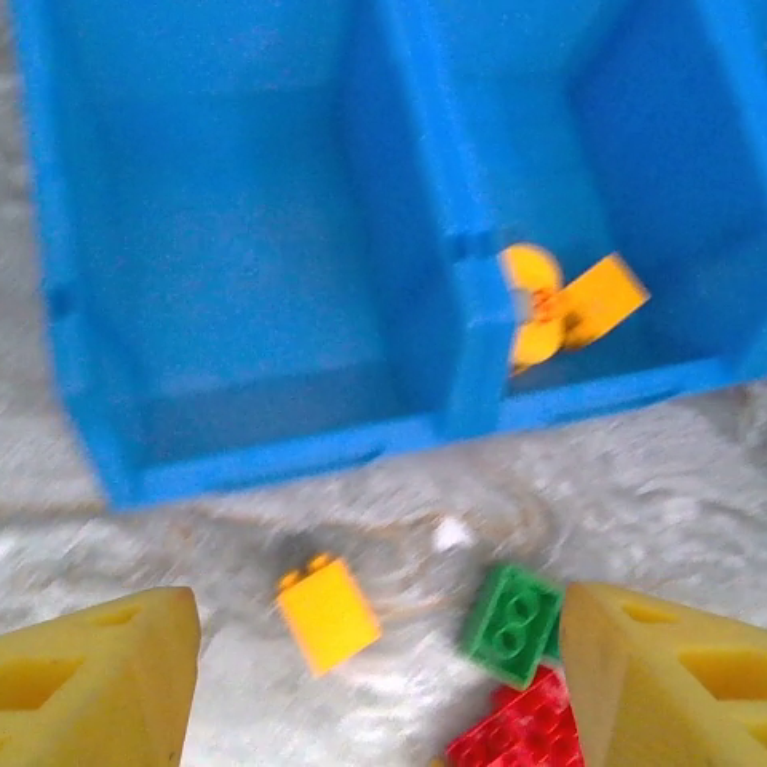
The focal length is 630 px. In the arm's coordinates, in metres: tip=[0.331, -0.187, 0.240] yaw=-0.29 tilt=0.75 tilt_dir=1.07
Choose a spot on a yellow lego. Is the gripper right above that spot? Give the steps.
Yellow lego: pixel (326, 612)
Going straight down, the gripper lands at: (294, 585)
Gap right in the picture ≈ 0.014 m
Gap up in the picture ≈ -0.012 m
Picture right, in the arm's axes = (cos(yaw), sin(yaw)) = (cos(-0.29), sin(-0.29)) = (0.958, -0.286)
Picture up, in the arm's axes = (-sin(yaw), cos(yaw)) = (0.286, 0.958)
Move = gap right · picture right + gap up · picture up = 0.014 · (0.958, -0.286) + (-0.012) · (0.286, 0.958) = (0.010, -0.015) m
New position = tip + move = (0.331, -0.187) + (0.010, -0.015) = (0.341, -0.202) m
Length of the move = √(0.010² + (-0.015)²) = 0.018 m
Lined up (within 0.02 m)? 0.018 < 0.02, so yes
